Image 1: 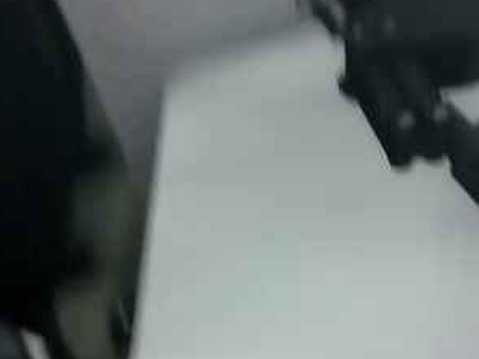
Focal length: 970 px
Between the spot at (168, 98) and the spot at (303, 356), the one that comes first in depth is the spot at (303, 356).
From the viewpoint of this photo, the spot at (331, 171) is 56.6 cm away.
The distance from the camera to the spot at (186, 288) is 51.2 cm.
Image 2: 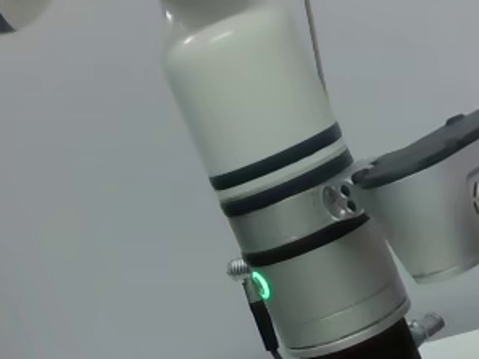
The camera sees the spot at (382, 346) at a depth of 40.0 cm.
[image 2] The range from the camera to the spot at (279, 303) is 40.9 cm.
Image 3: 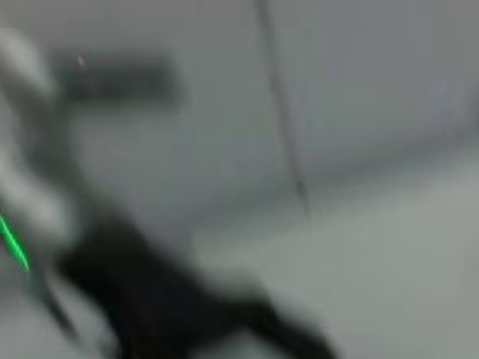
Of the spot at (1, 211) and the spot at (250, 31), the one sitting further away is the spot at (250, 31).
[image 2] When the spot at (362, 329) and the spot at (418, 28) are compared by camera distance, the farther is the spot at (418, 28).
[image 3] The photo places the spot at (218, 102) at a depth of 83.0 cm.
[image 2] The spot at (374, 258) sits 40.4 cm from the camera.
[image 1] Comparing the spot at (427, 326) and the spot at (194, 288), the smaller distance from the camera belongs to the spot at (427, 326).
